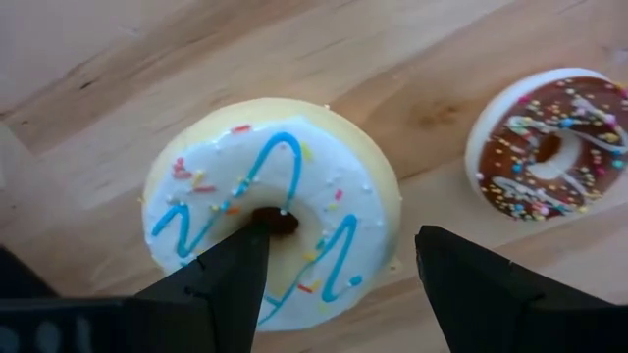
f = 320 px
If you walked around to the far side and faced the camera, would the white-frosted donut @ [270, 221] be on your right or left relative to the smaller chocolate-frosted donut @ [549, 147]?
right
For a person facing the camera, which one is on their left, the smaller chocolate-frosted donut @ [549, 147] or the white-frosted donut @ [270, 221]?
the smaller chocolate-frosted donut
